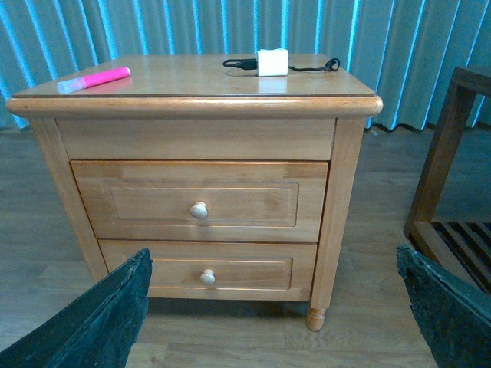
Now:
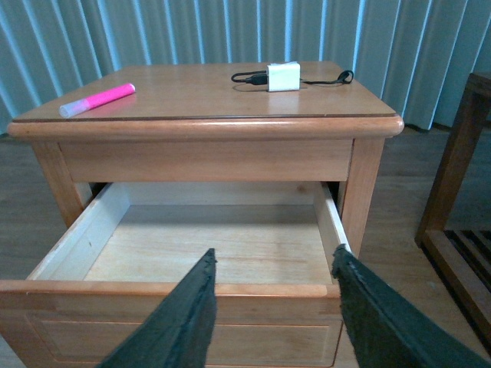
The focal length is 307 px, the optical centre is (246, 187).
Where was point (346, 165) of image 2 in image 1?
[329, 144]
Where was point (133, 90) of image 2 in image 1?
[128, 73]
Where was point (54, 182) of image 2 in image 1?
[51, 158]
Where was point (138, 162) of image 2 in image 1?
[131, 139]
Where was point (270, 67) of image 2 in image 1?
[259, 52]
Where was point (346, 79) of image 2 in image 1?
[333, 66]
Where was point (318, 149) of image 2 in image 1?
[303, 127]
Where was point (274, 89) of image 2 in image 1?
[263, 74]
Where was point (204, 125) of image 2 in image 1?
[194, 102]
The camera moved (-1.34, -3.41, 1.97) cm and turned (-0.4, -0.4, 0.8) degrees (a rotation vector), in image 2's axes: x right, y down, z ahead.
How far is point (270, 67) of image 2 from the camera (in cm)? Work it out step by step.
In image 1: (259, 52)
Lens distortion: small
Without the rotation = (259, 52) rotated by (0.4, 0.4, -0.8) degrees = (259, 49)
Parallax in y = 49 - 67 = -18 px
Pixels from centre = 49 - 187 = -138 px
Depth = (focal length * move down - pixels from centre * move ahead) / parallax = (307 * (-3.41) - (-138) * 1.97) / (-18) = (-1046.87 - (-271.86)) / (-18) = -775.01 / (-18) = 43.1 cm
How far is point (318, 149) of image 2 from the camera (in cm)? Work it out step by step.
In image 1: (303, 127)
Lens distortion: small
Without the rotation = (303, 127) rotated by (0.4, 0.4, -0.8) degrees = (304, 124)
Parallax in y = 124 - 149 = -25 px
Pixels from centre = 124 - 187 = -63 px
Depth = (focal length * move down - pixels from centre * move ahead) / parallax = (307 * (-3.41) - (-63) * 1.97) / (-25) = (-1046.87 - (-124.11)) / (-25) = -922.76 / (-25) = 36.9 cm
